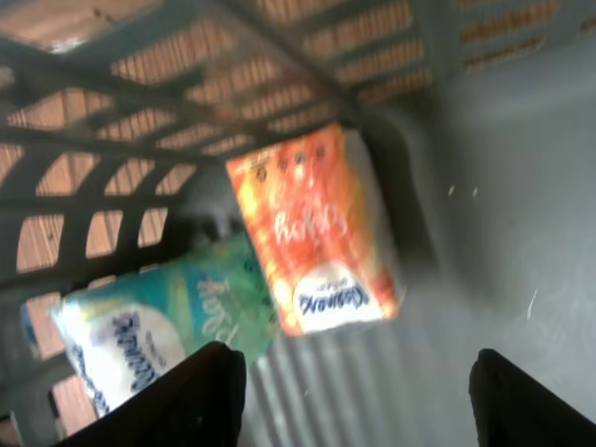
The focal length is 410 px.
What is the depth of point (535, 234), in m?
0.158
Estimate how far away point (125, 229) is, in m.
0.161
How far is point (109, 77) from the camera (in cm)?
8.9
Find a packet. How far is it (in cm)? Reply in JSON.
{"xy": [303, 182], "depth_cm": 15.0}
